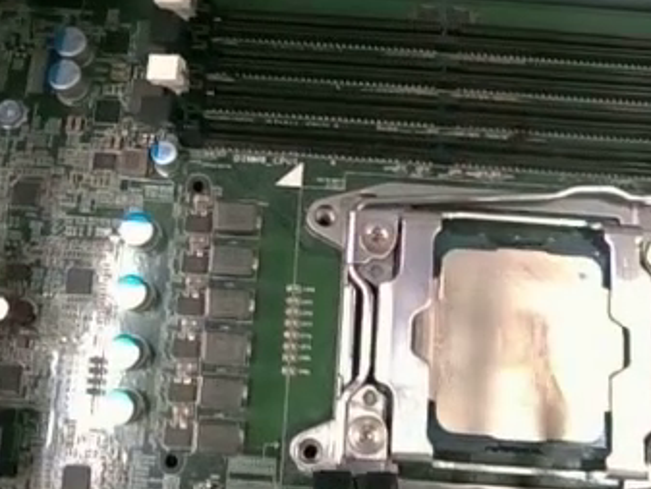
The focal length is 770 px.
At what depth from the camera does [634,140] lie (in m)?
0.20

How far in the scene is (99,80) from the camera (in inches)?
7.66

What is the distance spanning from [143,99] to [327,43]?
5.2cm

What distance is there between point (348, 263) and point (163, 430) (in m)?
0.06

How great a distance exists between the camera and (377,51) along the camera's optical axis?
0.648ft

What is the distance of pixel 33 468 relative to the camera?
7.00 inches

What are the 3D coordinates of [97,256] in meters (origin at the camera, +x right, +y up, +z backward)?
(-0.056, -0.003, -0.187)

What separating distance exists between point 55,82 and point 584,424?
14.9cm

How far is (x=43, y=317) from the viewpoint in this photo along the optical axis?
18.4 cm

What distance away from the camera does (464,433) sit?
17.9 centimetres

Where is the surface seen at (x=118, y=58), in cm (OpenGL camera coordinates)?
(-5.4, 4.8, -19.6)

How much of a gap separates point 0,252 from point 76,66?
0.05 metres

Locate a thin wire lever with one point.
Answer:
[507, 198]

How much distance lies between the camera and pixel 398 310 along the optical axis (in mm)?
181

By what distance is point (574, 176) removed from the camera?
194 millimetres
